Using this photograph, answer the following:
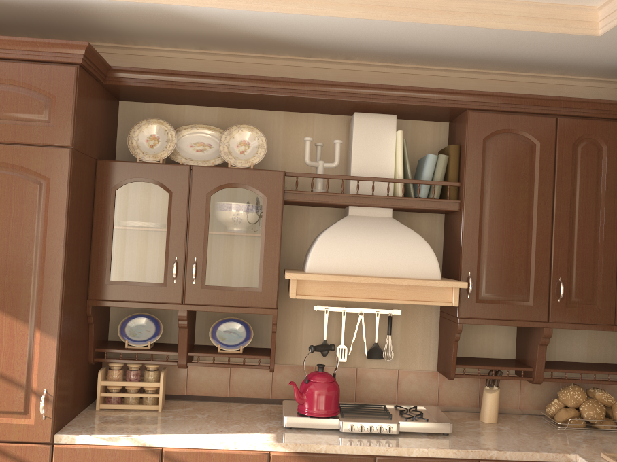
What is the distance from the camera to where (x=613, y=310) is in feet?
8.78

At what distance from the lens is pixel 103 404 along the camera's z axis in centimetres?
261

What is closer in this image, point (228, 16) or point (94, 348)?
point (228, 16)

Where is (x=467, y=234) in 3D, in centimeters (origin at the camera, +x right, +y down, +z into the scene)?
(70, 1, 265)

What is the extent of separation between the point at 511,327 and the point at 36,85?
2.37 m

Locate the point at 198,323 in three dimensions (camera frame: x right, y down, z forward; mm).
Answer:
(-523, 444, 2883)

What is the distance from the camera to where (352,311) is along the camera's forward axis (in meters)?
2.89

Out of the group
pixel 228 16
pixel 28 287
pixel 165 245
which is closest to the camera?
pixel 28 287

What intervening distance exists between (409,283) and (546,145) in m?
0.90

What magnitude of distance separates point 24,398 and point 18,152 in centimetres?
92

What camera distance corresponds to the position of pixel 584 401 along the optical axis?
2.73 metres

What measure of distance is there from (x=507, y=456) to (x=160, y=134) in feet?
6.52

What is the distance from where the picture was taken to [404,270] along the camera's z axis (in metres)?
2.57

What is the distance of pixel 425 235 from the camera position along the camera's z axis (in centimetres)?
295

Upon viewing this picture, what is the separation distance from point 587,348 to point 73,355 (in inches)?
93.9

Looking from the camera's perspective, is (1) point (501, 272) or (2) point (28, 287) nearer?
(2) point (28, 287)

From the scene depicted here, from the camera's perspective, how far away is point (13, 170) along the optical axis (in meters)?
2.27

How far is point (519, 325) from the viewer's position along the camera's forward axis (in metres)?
2.66

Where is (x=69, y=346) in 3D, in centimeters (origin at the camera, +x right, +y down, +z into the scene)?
(-94, 46, 238)

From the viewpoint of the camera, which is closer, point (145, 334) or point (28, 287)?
point (28, 287)

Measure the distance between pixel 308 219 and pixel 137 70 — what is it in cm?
102

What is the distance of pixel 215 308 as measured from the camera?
2.59m

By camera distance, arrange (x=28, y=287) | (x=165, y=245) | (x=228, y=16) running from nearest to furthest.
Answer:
1. (x=28, y=287)
2. (x=228, y=16)
3. (x=165, y=245)
